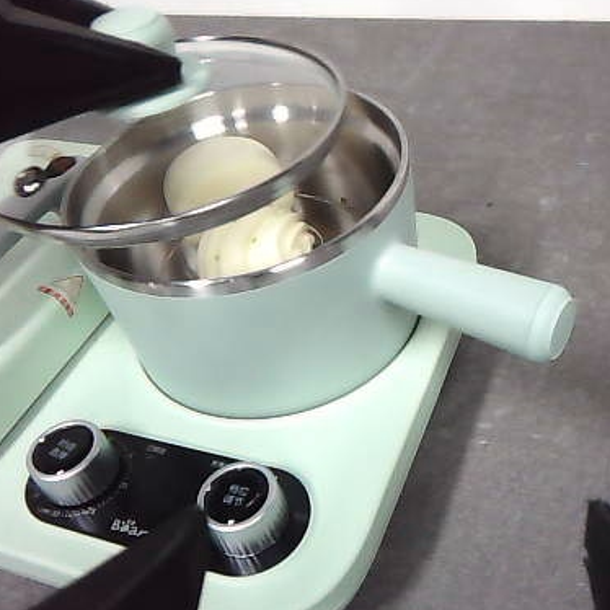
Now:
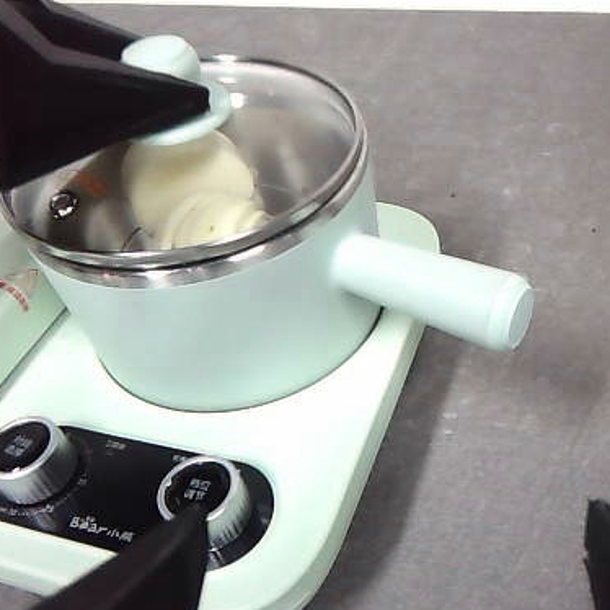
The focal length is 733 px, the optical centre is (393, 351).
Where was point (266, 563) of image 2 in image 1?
[301, 570]
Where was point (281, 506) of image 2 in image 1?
[317, 513]
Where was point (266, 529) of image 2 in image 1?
[302, 536]
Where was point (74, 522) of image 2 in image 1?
[115, 525]
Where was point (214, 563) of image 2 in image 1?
[251, 568]
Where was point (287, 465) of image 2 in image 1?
[324, 473]
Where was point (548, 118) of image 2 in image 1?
[586, 128]
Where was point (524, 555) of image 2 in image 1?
[559, 568]
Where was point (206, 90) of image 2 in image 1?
moved
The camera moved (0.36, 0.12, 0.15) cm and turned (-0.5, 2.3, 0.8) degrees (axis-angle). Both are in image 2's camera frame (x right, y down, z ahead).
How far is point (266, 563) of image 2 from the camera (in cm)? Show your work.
Match in image 1: (301, 570)
Lens distortion: small
With the camera's turn undone = (301, 570) rotated by (0.5, -2.3, -0.8) degrees = (274, 566)
Shift in x = 274 − 266 = 8 px, too small to triangulate
Depth ≈ 28.6 cm
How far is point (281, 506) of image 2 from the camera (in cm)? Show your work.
Match in image 1: (317, 513)
Lens distortion: small
With the camera's turn undone = (317, 513) rotated by (0.5, -2.3, -0.8) degrees = (290, 508)
Shift in x = 290 − 281 = 9 px, too small to triangulate
Depth ≈ 30.3 cm
